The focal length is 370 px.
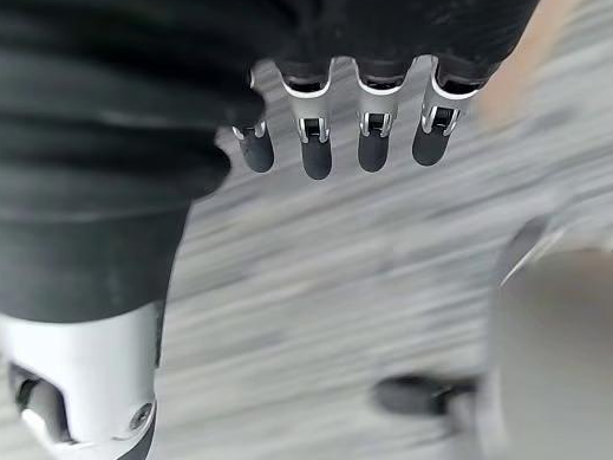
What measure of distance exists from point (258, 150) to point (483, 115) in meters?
0.52

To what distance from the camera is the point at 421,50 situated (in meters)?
0.09

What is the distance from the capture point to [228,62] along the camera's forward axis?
6.1 cm

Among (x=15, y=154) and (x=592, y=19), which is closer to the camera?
(x=15, y=154)

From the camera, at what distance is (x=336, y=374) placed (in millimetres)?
629

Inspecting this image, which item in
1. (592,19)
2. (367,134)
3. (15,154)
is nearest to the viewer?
(15,154)

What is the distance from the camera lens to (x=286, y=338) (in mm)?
652

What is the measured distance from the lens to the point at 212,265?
694mm

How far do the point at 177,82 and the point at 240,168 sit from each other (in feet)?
2.12

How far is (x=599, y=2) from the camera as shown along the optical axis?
0.58 meters

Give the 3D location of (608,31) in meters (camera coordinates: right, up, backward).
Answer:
(0.442, 0.289, -0.571)

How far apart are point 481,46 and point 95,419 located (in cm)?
12.0

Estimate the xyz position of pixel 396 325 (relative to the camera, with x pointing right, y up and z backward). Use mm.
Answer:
(146, -157, -606)

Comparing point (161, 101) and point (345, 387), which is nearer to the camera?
point (161, 101)

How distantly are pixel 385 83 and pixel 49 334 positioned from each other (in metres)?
0.13

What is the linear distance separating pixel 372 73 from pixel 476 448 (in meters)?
0.64

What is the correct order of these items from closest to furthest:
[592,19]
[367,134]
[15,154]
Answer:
[15,154] → [367,134] → [592,19]

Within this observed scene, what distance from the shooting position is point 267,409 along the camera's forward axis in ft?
2.16

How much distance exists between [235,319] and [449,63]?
2.053 feet

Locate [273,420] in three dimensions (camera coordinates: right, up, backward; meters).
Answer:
(-0.059, -0.342, -0.654)

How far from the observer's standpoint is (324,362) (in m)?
0.63

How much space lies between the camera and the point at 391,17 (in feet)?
0.24

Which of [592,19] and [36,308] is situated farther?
[592,19]
